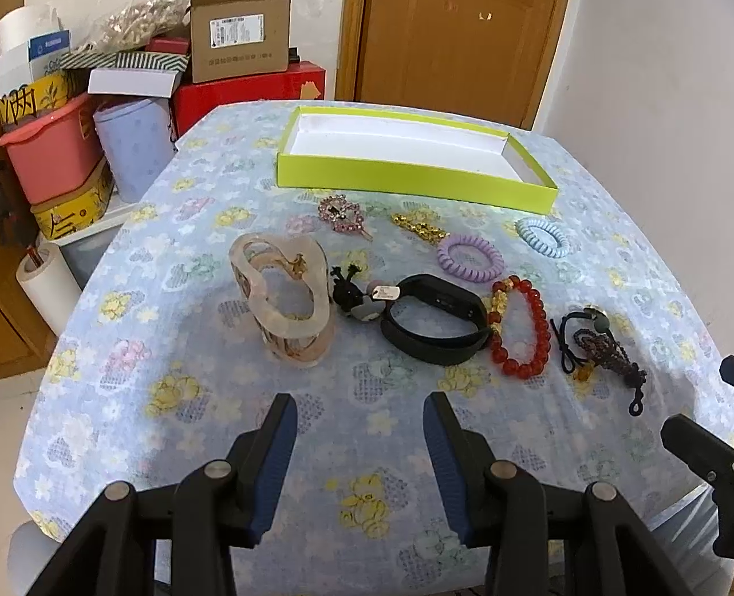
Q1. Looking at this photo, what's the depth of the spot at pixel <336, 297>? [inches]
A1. 8.2 in

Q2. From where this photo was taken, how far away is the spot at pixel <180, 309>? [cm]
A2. 20.0 cm

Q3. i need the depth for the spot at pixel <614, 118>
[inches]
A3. 38.8 in

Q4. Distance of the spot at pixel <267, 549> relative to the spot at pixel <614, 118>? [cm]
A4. 155.3 cm

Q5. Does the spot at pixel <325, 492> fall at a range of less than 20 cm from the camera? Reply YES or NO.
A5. YES

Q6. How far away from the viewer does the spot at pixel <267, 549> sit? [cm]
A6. 11.7 cm

